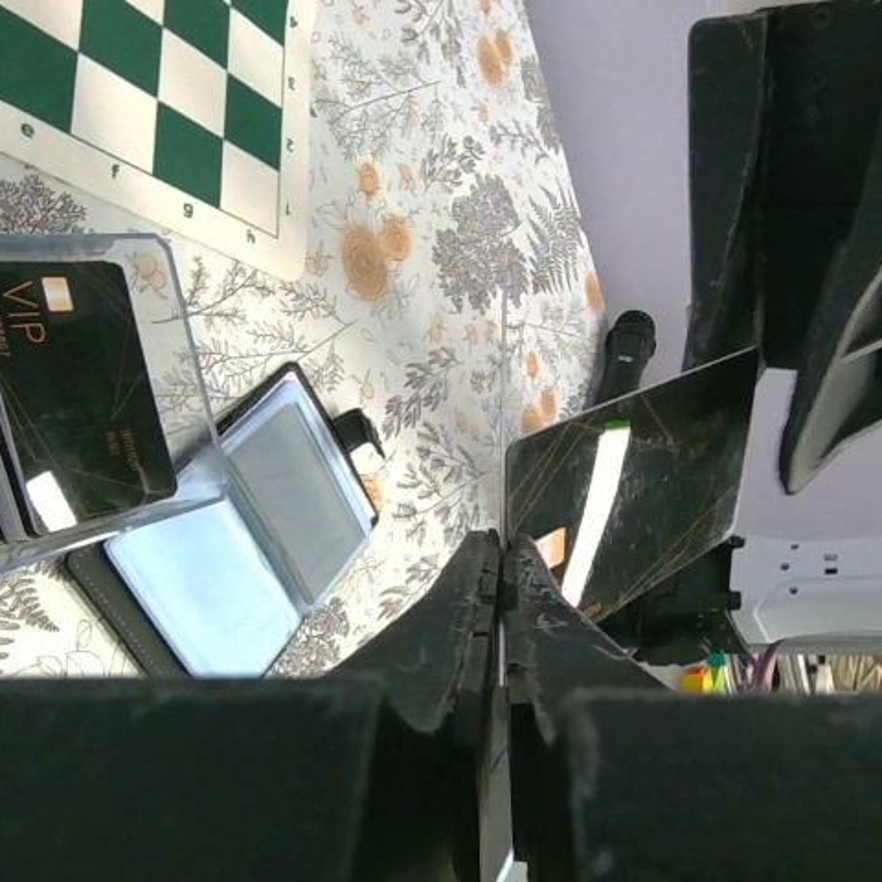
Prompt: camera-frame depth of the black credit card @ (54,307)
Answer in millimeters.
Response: Looks like 255 mm.

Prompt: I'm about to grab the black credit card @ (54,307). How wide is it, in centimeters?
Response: That'd be about 5.0 cm.

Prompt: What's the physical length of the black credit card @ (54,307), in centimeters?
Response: Approximately 8.4 cm.

